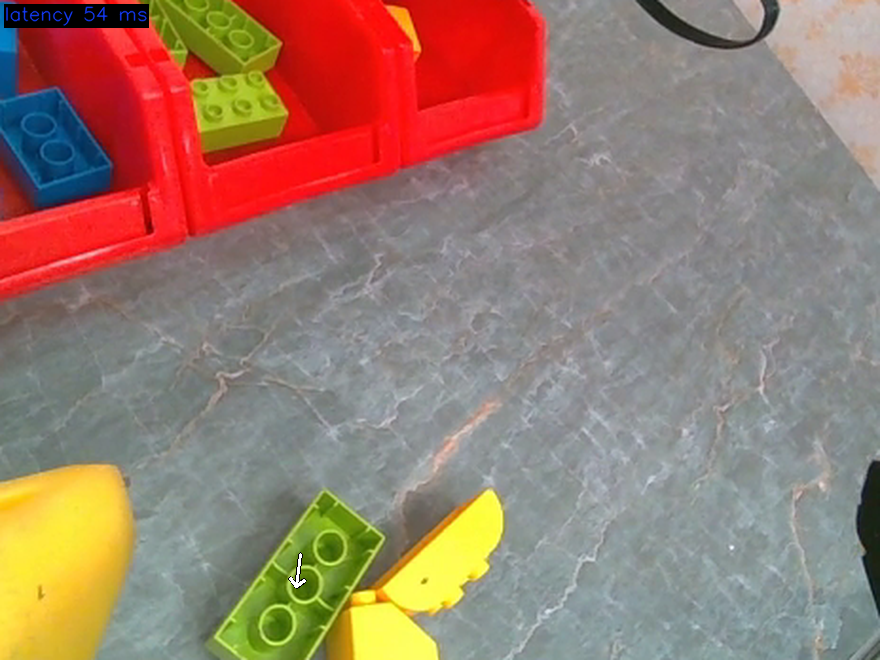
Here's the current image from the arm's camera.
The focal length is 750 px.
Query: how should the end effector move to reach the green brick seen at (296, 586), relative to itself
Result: About 71 mm to the left, 171 mm down and 120 mm forward.
